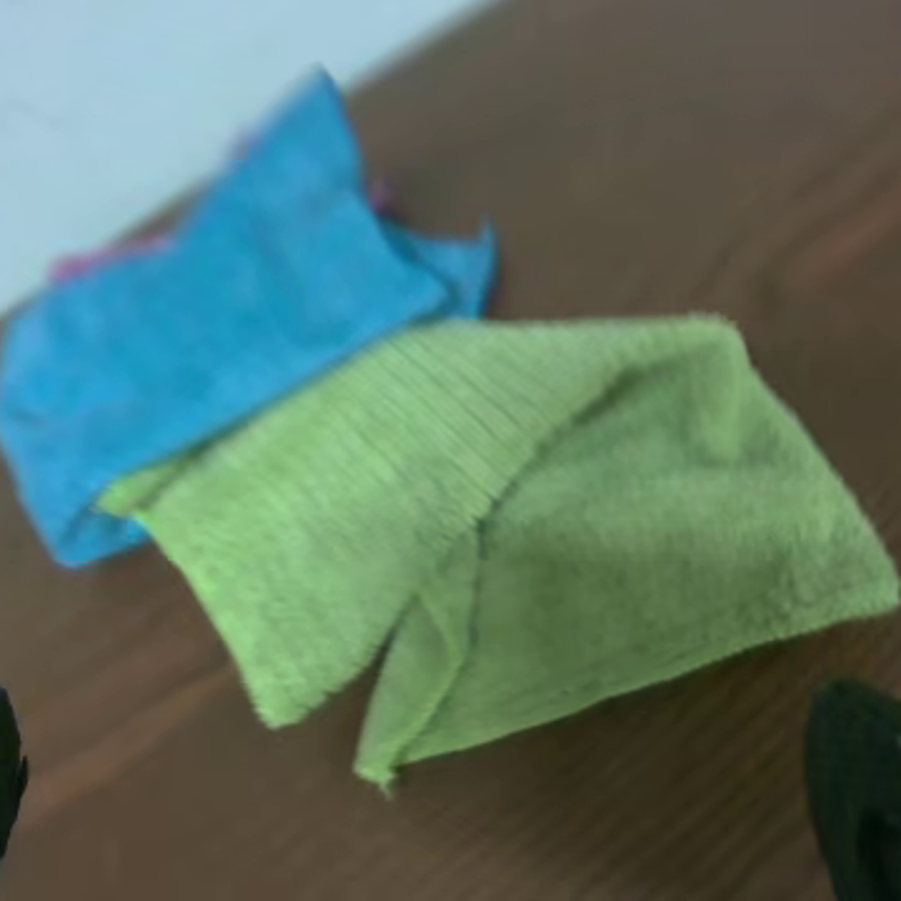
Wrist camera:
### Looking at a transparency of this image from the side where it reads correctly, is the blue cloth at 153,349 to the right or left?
left

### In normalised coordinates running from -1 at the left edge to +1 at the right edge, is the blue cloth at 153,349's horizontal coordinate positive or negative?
negative

